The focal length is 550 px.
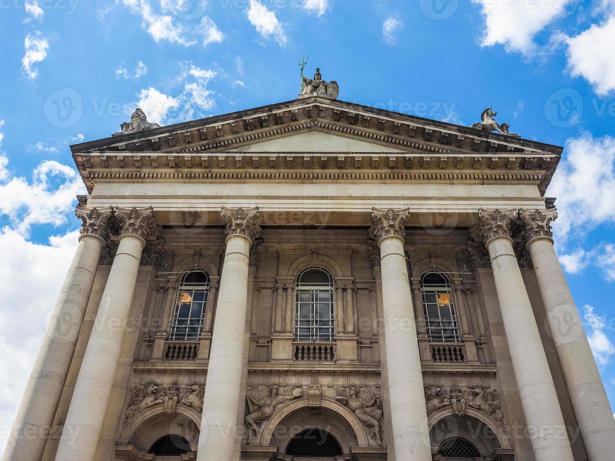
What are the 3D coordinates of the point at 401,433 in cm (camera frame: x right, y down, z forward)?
(229, 496, 1351)

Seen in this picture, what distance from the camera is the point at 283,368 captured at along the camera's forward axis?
16.8 meters

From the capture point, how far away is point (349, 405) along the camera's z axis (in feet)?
53.2

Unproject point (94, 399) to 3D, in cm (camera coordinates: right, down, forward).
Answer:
(-548, 435, 1421)

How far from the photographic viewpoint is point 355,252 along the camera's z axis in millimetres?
19859

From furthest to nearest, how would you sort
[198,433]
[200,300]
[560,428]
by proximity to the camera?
1. [200,300]
2. [198,433]
3. [560,428]

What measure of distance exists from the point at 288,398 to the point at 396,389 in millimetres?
3716

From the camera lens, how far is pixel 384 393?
53.5 ft

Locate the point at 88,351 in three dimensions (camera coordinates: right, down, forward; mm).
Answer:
(-5981, 3305, 15039)

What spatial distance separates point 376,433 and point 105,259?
1045cm

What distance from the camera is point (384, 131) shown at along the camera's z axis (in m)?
19.4

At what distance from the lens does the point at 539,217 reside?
57.5 ft

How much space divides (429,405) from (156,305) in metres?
9.36

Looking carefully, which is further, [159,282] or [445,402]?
[159,282]

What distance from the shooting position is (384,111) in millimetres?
19297

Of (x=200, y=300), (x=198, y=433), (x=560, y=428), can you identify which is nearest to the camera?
(x=560, y=428)

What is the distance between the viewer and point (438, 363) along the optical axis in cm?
1686

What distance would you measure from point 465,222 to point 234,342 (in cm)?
862

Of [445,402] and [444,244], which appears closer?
[445,402]

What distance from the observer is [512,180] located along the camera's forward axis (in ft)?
60.5

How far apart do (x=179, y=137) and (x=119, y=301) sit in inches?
241

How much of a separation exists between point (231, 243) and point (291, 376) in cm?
448

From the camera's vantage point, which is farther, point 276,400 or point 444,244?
point 444,244
